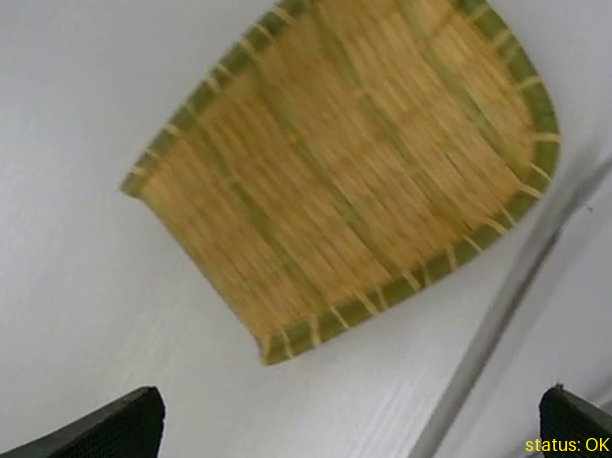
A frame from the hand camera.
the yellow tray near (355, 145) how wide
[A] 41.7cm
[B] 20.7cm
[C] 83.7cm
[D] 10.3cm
B
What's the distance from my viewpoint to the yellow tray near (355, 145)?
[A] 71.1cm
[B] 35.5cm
B
